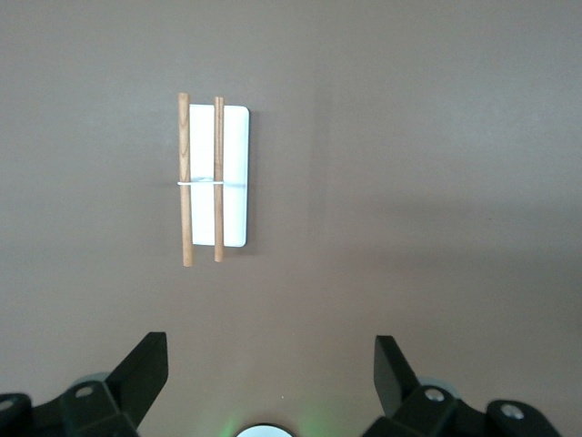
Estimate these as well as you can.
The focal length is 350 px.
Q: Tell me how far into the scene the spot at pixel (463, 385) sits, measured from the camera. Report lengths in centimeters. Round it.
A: 66 cm
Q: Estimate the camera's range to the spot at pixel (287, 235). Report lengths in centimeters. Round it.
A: 63 cm
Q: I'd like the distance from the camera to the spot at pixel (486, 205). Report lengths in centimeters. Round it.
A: 60 cm
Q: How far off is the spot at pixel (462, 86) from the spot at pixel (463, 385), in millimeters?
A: 540 mm
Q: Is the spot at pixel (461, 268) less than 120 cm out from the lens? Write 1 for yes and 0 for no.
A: 1
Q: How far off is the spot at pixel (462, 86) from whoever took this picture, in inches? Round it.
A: 22 in
